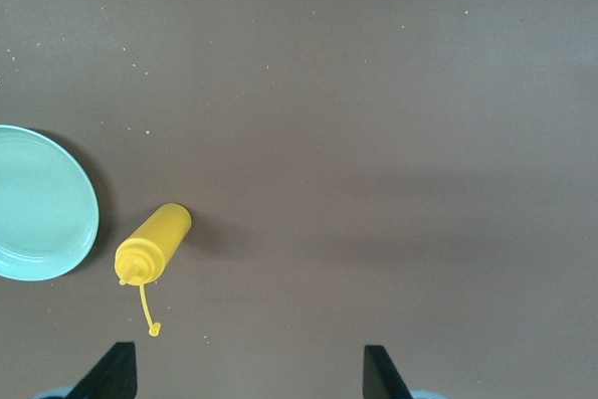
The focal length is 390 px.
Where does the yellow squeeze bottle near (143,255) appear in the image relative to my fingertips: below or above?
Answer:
above
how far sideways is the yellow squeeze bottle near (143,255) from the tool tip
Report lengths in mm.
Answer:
left: 115
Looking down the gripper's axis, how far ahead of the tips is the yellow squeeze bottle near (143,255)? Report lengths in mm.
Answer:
202
